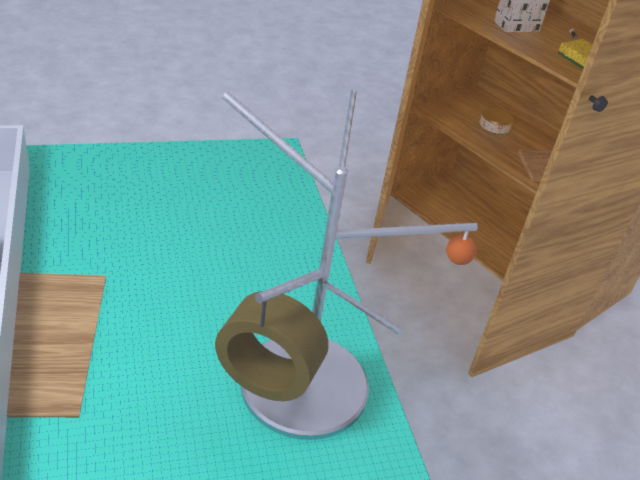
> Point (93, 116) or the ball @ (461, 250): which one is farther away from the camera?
point (93, 116)
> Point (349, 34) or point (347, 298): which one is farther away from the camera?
point (349, 34)
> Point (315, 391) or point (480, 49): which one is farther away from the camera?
point (480, 49)
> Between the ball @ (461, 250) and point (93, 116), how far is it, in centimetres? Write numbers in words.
one hundred ninety-one centimetres
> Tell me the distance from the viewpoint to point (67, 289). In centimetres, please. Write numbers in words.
ninety-four centimetres
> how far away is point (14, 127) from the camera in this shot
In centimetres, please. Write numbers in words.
one hundred six centimetres
